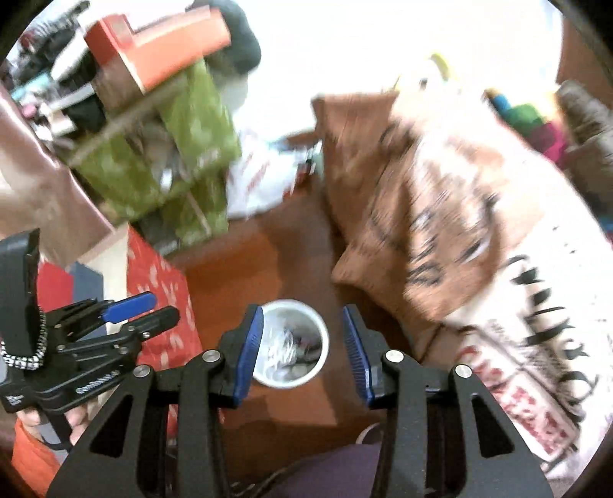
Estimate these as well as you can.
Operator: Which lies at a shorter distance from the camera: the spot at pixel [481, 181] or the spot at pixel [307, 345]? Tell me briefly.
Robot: It's the spot at pixel [481, 181].
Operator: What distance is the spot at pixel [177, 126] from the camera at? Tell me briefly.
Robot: Estimated at 41.4 centimetres.
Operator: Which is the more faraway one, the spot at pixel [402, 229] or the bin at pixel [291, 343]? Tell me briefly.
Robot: The bin at pixel [291, 343] is deeper.
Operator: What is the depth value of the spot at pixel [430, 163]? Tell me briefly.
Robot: Looks like 23.2 centimetres.
